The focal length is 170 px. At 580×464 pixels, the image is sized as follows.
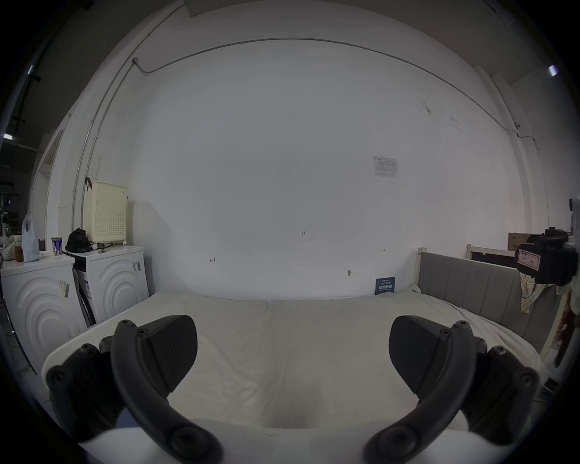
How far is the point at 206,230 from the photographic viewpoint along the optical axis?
1.16m

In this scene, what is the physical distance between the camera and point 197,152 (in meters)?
1.14

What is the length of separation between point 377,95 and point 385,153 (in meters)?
0.65

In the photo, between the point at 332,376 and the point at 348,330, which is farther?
the point at 348,330

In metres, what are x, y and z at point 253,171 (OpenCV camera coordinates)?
(-0.258, -0.432, 1.149)

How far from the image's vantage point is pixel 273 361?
20.04 inches

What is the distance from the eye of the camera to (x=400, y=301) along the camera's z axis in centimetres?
94.0

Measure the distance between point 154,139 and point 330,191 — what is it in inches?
66.35

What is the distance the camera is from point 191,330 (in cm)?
7.7

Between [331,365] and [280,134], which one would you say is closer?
[331,365]

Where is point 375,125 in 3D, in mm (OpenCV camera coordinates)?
(710, -891, 1142)

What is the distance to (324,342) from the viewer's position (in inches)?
24.61

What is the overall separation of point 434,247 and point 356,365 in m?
1.28

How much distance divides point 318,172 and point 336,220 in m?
0.36

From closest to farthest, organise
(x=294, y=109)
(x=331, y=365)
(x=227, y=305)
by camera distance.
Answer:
(x=331, y=365) → (x=227, y=305) → (x=294, y=109)

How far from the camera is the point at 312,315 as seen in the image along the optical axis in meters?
0.88

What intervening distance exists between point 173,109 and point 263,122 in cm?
98.6

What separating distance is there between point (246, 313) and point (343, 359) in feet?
1.91

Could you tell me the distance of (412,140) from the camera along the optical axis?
114.6 cm

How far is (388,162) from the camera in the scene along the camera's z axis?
1.15 m

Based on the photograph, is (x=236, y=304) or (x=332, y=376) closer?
(x=332, y=376)

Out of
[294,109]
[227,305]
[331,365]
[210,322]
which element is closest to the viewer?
[331,365]

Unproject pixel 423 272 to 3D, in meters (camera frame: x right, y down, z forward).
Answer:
(0.993, 0.296, 1.020)
